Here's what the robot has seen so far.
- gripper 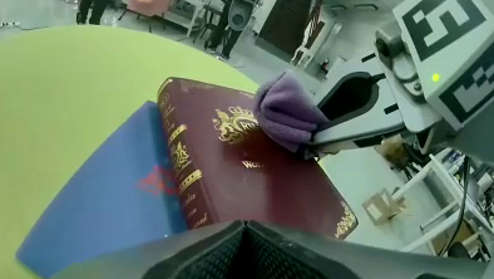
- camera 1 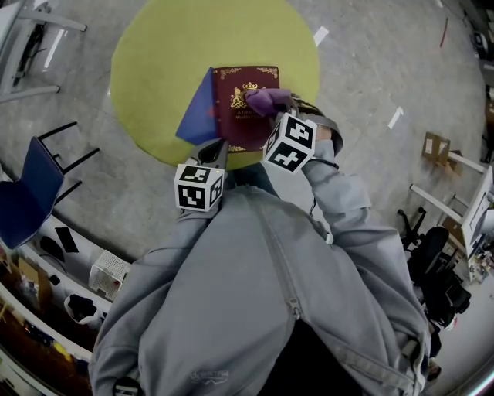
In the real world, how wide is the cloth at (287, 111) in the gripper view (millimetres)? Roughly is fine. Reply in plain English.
My estimate is 58 millimeters.
